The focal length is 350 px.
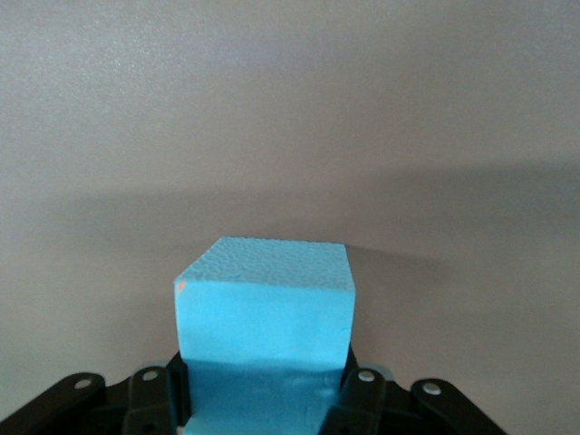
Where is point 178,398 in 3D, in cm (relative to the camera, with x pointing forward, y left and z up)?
(11.8, 3.9, -6.0)

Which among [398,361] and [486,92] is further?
[398,361]

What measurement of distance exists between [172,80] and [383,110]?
9.0 cm

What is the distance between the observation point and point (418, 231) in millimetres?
158

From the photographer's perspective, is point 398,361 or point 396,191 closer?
point 396,191

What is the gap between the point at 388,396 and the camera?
0.355 ft

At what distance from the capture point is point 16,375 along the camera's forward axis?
204 mm

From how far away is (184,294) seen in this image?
0.11m

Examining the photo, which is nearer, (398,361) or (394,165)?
(394,165)

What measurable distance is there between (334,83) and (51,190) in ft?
0.47

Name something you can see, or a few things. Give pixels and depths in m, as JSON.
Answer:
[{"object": "light blue block", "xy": [264, 303], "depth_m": 0.108}]

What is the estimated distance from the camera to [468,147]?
0.15 metres

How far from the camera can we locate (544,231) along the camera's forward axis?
15.3cm

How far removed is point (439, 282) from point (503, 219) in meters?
0.04

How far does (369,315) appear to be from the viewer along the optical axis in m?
0.17

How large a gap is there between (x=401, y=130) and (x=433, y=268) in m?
0.07

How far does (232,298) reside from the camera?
0.11m

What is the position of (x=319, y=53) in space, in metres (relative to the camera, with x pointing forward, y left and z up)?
(0.141, -0.011, 0.068)
